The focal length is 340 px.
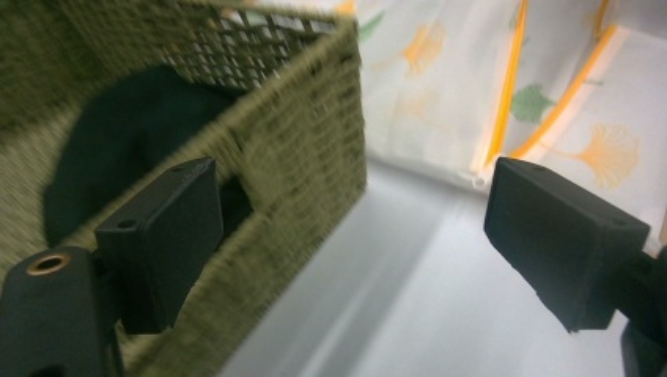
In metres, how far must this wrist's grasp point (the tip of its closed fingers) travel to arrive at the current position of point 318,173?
0.084

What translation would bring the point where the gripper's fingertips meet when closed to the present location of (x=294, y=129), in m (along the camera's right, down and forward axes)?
(-0.023, -0.023, 0.050)

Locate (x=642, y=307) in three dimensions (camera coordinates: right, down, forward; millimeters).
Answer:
(58, 22, 64)

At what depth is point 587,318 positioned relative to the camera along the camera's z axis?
0.236 feet

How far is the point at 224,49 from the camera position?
0.233 meters

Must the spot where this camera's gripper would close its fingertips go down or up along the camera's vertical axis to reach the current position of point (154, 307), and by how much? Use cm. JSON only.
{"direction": "down", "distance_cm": 2.8}

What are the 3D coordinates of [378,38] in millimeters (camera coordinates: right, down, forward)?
(51, -173, 392)

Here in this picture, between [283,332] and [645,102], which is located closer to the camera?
[283,332]

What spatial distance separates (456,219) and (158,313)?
193mm

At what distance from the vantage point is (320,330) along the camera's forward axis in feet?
0.623

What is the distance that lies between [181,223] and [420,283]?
0.157 meters

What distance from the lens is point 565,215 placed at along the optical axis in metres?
0.074

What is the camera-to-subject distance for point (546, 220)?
0.079m

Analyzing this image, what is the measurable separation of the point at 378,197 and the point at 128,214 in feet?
0.628

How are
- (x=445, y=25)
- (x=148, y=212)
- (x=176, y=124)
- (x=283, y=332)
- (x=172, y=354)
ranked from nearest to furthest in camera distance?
(x=148, y=212) < (x=172, y=354) < (x=283, y=332) < (x=176, y=124) < (x=445, y=25)

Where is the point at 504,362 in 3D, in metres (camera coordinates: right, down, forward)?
(0.084, 0.085, 0.166)

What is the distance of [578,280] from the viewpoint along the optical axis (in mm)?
72

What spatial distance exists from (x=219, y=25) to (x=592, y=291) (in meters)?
0.238

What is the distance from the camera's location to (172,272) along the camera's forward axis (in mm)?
72

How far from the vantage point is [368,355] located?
0.583ft

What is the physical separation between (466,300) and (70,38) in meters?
0.462

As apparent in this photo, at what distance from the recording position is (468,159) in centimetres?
25.3

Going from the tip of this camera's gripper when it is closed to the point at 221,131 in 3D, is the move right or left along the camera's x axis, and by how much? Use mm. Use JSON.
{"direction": "left", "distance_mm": 46}

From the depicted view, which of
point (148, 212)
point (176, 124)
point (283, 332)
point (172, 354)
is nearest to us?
point (148, 212)

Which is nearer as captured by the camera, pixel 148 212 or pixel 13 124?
pixel 148 212

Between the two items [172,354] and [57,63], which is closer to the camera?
[172,354]

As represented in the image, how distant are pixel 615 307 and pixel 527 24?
15.21 inches
